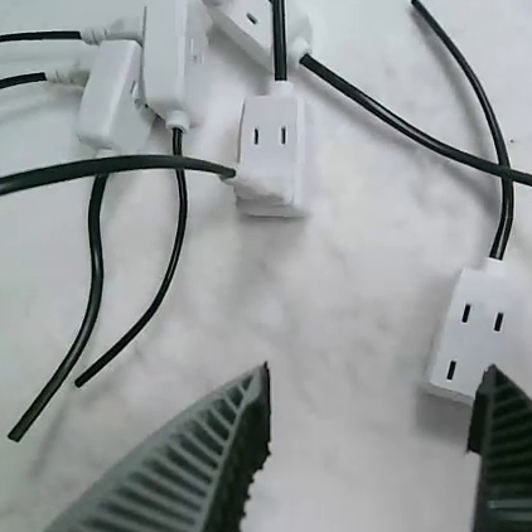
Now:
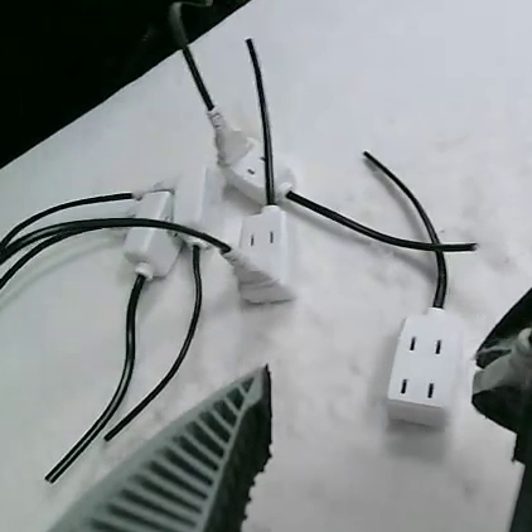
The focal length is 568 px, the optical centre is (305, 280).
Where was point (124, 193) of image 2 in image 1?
[69, 31]
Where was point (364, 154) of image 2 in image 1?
[413, 3]
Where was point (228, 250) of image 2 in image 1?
[230, 175]
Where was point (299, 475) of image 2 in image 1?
[312, 448]
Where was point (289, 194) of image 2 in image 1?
[304, 59]
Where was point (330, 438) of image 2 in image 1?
[351, 407]
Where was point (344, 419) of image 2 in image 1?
[369, 386]
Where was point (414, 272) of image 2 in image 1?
[468, 197]
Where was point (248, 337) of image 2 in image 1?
[249, 263]
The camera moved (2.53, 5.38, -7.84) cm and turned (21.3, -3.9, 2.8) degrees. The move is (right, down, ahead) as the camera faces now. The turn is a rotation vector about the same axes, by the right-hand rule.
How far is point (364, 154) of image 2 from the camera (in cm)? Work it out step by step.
In image 1: (413, 3)
Lens distortion: small
Corrected for the turn = (413, 3) rotated by (-21.3, 3.9, -2.8) degrees = (433, 226)
Disparity in y = 226 - 154 = 72 px
Pixels from centre = 226 - 280 = -54 px
Depth = (focal length · move down - pixels from centre · move ahead) / disparity = (568 · 5.38 - (-54) · (-7.84)) / 72 = (3055.84 - 423.36) / 72 = 2632.48 / 72 = 36.6 cm
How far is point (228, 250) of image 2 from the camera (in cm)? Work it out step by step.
In image 1: (230, 175)
Lens distortion: small
Corrected for the turn = (230, 175) rotated by (-21.3, 3.9, -2.8) degrees = (270, 391)
Disparity in y = 391 - 250 = 141 px
Pixels from centre = 391 - 280 = 111 px
Depth = (focal length · move down - pixels from centre · move ahead) / disparity = (568 · 5.38 - 111 · (-7.84)) / 141 = (3055.84 - (-870.24)) / 141 = 3926.08 / 141 = 27.8 cm
